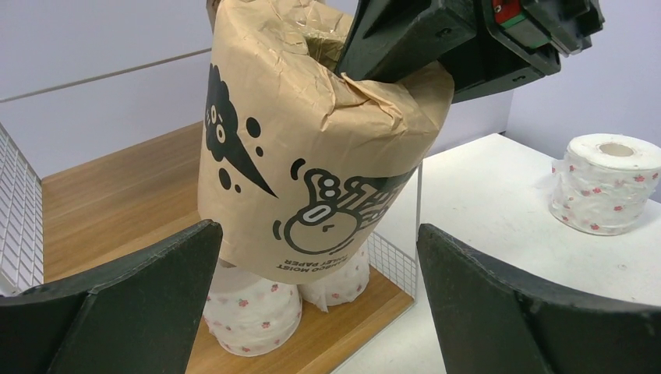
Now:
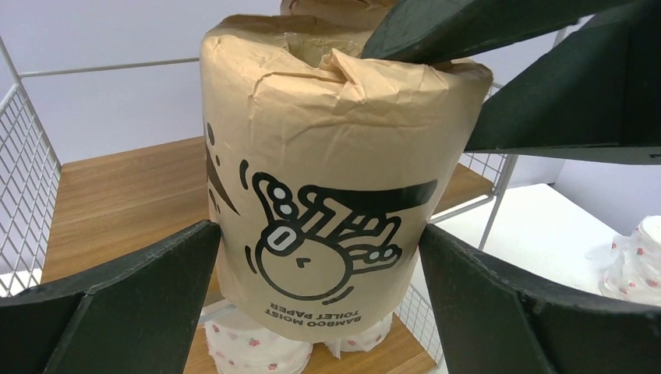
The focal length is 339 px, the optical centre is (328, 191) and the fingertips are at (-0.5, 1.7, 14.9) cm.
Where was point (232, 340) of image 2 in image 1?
[223, 304]
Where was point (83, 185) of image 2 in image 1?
[62, 190]
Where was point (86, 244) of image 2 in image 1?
[75, 227]
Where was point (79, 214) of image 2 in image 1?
[64, 210]
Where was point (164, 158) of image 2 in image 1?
[133, 156]
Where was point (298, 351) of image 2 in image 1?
[286, 308]
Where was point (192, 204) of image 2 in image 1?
[161, 182]
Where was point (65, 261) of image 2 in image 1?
[59, 241]
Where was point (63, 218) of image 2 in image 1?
[51, 215]
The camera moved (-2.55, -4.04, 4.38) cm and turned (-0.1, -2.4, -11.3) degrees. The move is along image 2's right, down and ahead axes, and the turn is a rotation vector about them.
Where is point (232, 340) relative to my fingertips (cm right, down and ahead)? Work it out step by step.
Match in image 1: (223, 304)
Lens distortion: small
Corrected for the turn = (223, 304) rotated by (0.1, 2.4, 11.3) degrees = (219, 281)
Shift in y = 281 - 340 = -59 px
Pixels from centre = 281 - 191 = 90 px
Depth = (focal length · move down - pixels from centre · move ahead) / shift = (339 · (-4.04) - 90 · 4.38) / (-59) = (-1369.56 - 394.2) / (-59) = -1763.76 / (-59) = 29.9 cm
Right of the camera = (x - centre x) · depth / focal length = (232 - 328) · 29.9 / 339 = -8.5 cm
Down from the camera = (y - centre y) · depth / focal length = (340 - 191) · 29.9 / 339 = 13.1 cm
Offset = (right, down, depth) - fingertips = (-8.5, 13.1, 29.9) - (-0.5, 1.7, 14.9) = (-8.0, 11.4, 15.0) cm
Is that point where the fingertips would close? no
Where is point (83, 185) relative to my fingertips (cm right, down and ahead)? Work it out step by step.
Match in image 1: (62, 190)
Lens distortion: small
Corrected for the turn = (62, 190) rotated by (0.1, 2.4, 11.3) degrees = (89, 140)
Shift in y = 140 - 185 = -45 px
Pixels from centre = 140 - 191 = -51 px
Depth = (focal length · move down - pixels from centre · move ahead) / shift = (339 · (-4.04) - (-51) · 4.38) / (-45) = (-1369.56 - (-223.38)) / (-45) = -1146.18 / (-45) = 25.5 cm
Right of the camera ≈ -18.7 cm
Down from the camera ≈ -0.5 cm
Offset = (right, down, depth) - fingertips = (-18.7, -0.5, 25.5) - (-0.5, 1.7, 14.9) = (-18.2, -2.2, 10.6) cm
Is that point where the fingertips would close? no
